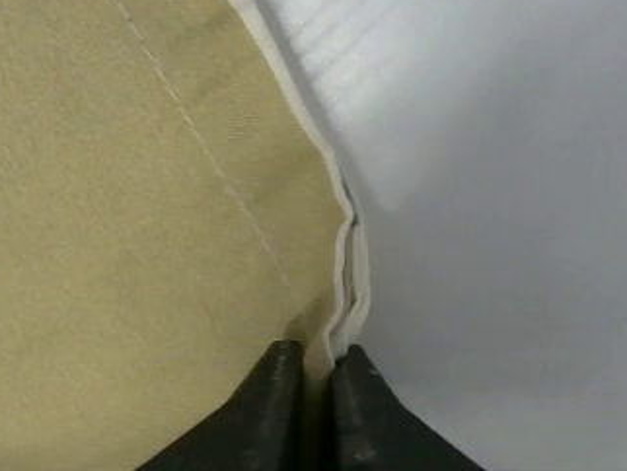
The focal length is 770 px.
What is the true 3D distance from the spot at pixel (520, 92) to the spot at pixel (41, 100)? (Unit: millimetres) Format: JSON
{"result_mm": 86}

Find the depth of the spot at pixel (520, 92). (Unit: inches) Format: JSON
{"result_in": 5.3}

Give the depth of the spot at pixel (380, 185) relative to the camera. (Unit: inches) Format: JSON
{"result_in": 5.6}

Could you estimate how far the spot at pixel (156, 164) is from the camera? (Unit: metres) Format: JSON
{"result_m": 0.142}

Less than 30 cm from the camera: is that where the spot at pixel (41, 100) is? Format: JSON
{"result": true}

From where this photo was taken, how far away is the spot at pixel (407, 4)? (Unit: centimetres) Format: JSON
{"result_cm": 13.3}

